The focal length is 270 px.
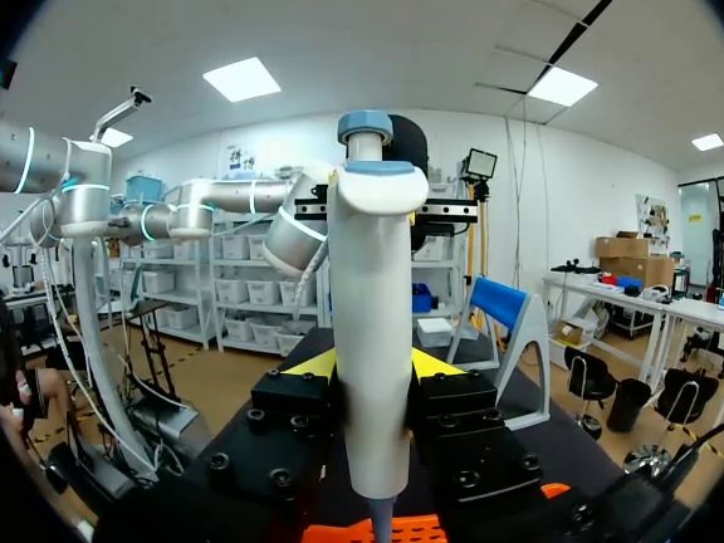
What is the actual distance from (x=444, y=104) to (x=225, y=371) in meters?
3.437

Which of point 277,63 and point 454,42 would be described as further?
point 277,63

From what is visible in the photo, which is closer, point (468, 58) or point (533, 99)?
point (468, 58)

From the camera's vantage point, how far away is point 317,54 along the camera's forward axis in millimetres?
1588

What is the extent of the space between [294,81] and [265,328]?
2336 millimetres

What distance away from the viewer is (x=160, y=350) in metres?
1.334

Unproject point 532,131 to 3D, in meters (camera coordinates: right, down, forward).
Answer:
(2.060, -1.678, 2.398)

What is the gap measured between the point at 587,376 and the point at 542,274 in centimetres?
202.9

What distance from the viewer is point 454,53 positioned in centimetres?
147.8

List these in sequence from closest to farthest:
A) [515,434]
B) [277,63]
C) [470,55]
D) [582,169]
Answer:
[515,434] < [470,55] < [277,63] < [582,169]

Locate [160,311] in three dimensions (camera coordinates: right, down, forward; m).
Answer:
(-2.503, 0.534, 2.566)

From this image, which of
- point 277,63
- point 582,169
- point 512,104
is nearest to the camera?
point 277,63

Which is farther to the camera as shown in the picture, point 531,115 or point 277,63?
point 531,115

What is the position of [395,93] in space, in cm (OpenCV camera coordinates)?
(31.6, -178.2, 222.1)

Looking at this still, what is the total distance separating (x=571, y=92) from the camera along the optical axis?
1.511 m

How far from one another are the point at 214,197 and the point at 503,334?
296.4 cm

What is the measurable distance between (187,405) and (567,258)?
158.21 inches

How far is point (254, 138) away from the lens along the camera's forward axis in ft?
8.924

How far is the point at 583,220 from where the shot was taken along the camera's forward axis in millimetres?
2435

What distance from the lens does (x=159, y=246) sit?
2.471 meters

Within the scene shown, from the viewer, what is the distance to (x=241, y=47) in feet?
4.396

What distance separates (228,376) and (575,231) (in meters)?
4.039

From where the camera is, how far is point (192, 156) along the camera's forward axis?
9.231ft
